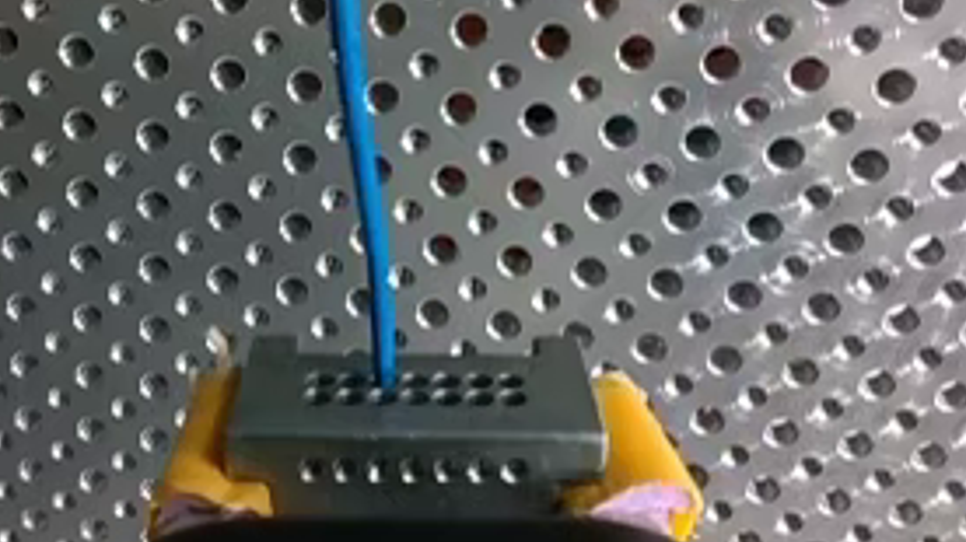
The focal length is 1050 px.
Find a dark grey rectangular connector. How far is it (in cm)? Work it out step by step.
Pixel: (460, 445)
Edge pixels: (229, 428), (600, 428)
Span in pixels = 600 − 229 = 371 px
True span ≈ 4.0 cm
Depth = focal length × true span ÷ span in pixels = 1050 × 4.0 ÷ 371 = 11.3 cm
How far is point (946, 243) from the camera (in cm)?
26.4
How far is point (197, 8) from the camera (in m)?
0.263
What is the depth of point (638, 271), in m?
0.279
